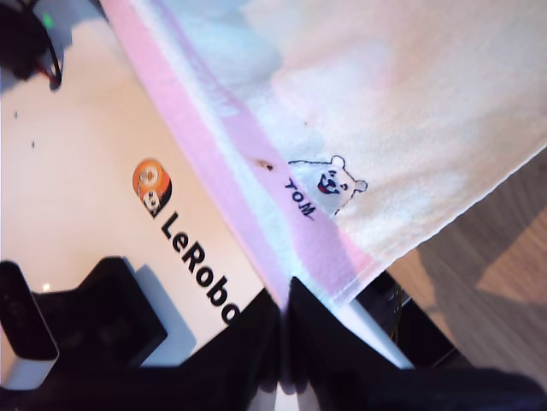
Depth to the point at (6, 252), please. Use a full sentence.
The estimated depth of the point at (6, 252) from the camera is 40.0 cm.
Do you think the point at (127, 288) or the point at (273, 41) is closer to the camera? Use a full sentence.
Measured from the camera, the closer of the point at (127, 288) and the point at (273, 41) is the point at (273, 41).
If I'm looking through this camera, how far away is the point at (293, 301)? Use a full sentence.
The distance between the lens and the point at (293, 301) is 11.0 cm.
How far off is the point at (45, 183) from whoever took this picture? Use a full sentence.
Along the camera's viewing axis, the point at (45, 183) is 37.9 cm out.
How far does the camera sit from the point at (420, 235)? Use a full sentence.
The camera sees the point at (420, 235) at a depth of 18.2 cm.
